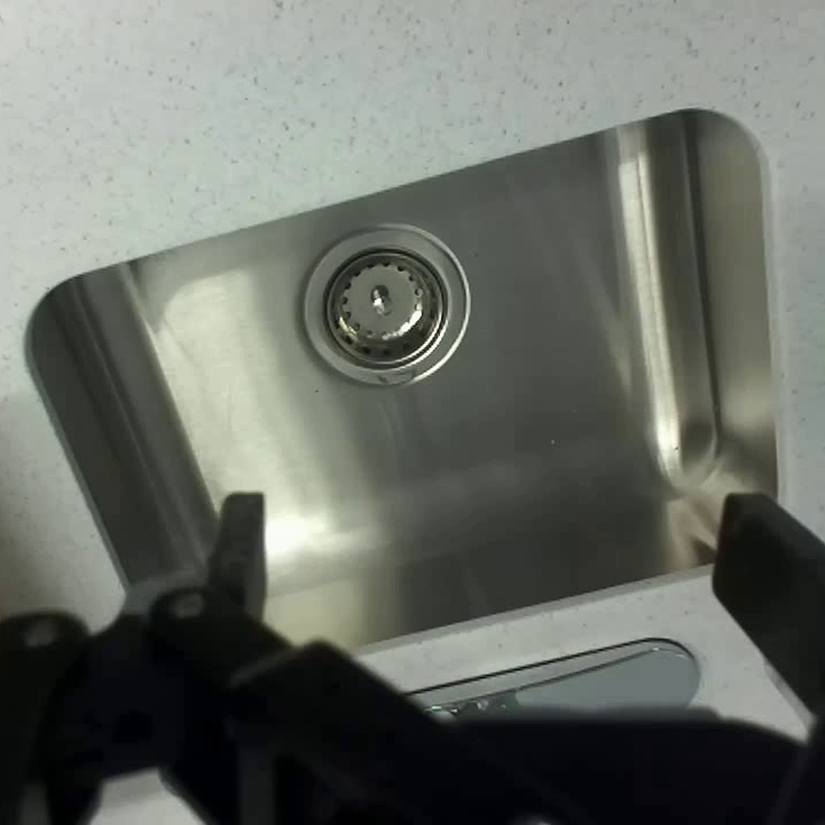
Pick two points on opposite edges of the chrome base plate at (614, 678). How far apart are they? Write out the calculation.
Actual size ≈ 15.9 cm
Opposite edges: (441, 684), (701, 671)
Size in pixels = √((701 − 441)² + (684 − 671)²) = 260 px
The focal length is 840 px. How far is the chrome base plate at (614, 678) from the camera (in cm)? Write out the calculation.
Depth = focal length × actual size ÷ size in pixels = 840 × 15.9 ÷ 260 = 51.4 cm
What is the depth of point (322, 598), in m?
0.619
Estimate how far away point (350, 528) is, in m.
0.648
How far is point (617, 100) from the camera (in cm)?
39.1
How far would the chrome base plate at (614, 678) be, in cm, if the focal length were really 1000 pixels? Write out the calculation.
Depth = focal length × actual size ÷ size in pixels = 1000 × 15.9 ÷ 260 = 61.2 cm
